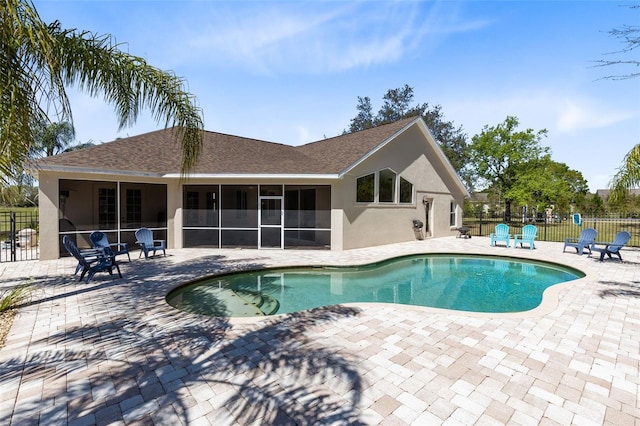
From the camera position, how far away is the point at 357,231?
14.3 metres

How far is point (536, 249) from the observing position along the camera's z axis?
14477 millimetres

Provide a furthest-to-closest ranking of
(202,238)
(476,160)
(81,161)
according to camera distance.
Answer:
(476,160) > (202,238) > (81,161)

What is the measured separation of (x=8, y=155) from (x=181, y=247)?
9.66m

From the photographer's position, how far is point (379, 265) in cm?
1147

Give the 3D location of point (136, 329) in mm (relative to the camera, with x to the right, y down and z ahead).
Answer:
(-2942, 1868, 4871)

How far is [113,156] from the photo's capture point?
41.6ft

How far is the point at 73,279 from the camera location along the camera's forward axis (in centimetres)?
796

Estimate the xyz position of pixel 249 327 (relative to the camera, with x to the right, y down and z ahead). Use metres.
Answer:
(-1.15, 1.87, 4.96)

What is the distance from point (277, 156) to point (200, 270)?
9.81 meters

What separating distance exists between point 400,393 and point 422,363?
0.75 m

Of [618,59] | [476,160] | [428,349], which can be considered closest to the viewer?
[428,349]

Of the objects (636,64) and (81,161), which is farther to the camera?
(81,161)

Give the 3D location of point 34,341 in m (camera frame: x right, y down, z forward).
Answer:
(-4.15, 1.87, 4.41)

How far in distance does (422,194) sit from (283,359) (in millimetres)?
15862

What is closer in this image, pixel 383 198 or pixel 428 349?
pixel 428 349

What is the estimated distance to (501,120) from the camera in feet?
111

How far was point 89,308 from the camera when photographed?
5.81 meters

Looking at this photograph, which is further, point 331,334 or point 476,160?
point 476,160

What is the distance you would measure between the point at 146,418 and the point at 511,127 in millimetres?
39531

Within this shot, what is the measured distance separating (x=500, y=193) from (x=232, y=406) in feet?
129

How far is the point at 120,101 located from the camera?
6.46 meters

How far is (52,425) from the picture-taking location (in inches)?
106
